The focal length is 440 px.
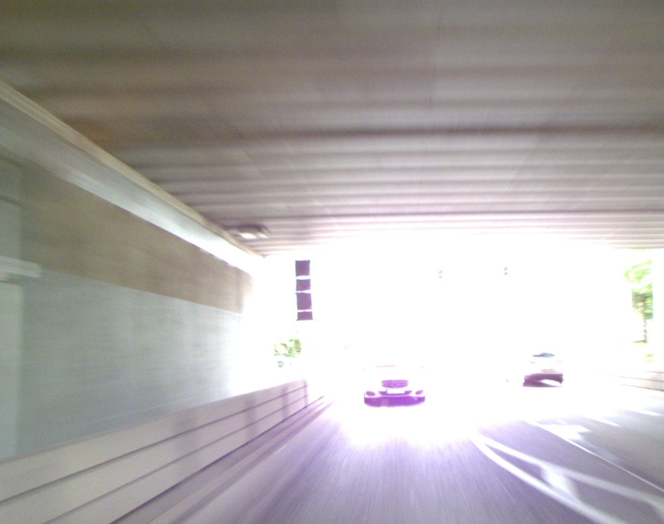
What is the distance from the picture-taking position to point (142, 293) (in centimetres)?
903

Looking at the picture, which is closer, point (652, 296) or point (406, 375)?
point (406, 375)

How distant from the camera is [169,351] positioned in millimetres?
9655

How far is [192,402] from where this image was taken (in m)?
10.3

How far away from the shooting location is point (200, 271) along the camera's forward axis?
11571 millimetres

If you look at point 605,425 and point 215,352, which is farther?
point 215,352

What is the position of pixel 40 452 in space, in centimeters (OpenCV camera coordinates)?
(-376, 255, 616)

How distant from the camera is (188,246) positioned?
1109 centimetres

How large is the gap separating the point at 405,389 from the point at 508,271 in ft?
41.4

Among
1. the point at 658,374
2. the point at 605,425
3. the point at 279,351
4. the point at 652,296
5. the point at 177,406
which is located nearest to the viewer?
the point at 605,425

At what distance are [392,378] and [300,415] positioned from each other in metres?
3.23

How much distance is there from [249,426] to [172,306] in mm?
4072

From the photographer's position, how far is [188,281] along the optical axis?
35.7 feet

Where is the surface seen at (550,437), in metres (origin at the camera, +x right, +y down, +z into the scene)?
(3.97, 3.13, 7.05)

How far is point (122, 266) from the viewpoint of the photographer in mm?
8582

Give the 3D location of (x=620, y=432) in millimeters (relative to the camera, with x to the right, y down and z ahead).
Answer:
(5361, 3106, 7005)

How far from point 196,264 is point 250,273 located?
3720 mm

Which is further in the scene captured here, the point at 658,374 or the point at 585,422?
the point at 658,374

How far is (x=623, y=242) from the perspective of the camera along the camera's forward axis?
13304 millimetres

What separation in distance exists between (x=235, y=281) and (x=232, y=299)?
2.00 ft

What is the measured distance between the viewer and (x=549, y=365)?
14.1m

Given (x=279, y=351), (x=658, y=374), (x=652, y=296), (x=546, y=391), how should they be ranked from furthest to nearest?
(x=279, y=351), (x=652, y=296), (x=546, y=391), (x=658, y=374)

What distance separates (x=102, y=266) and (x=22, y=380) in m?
2.37
